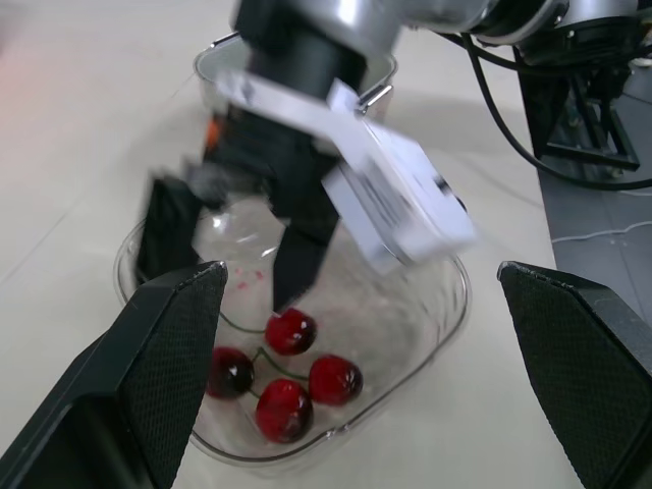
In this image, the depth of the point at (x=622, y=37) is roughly 245 millimetres.
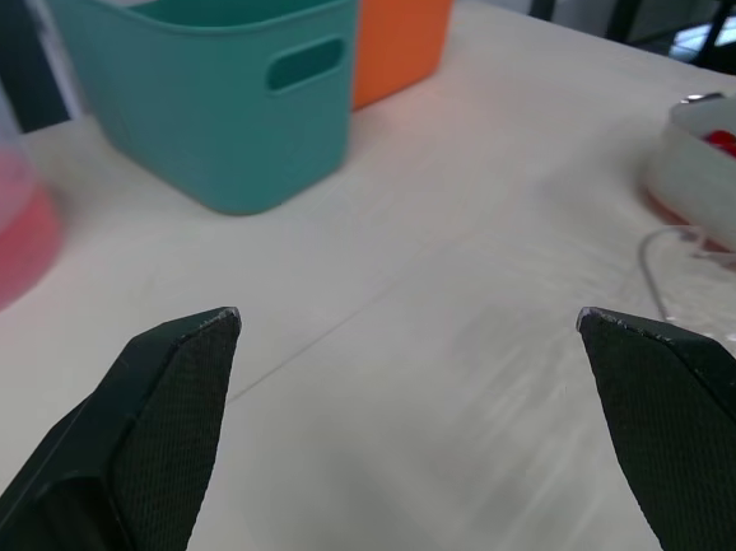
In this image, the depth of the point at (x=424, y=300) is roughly 344 millimetres.
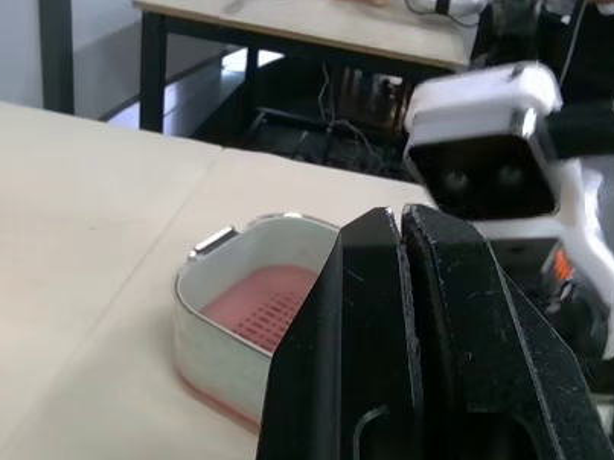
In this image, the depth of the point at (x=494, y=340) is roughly 63 millimetres.
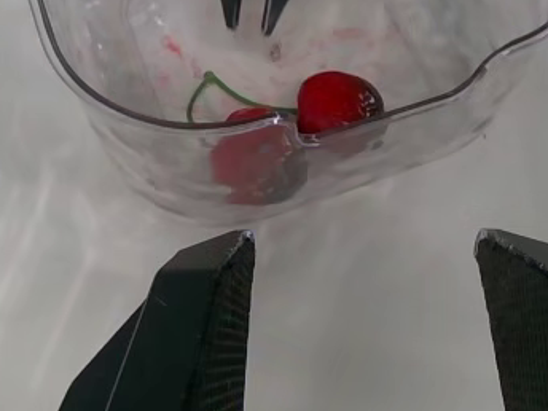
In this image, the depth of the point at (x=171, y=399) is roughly 62 millimetres.
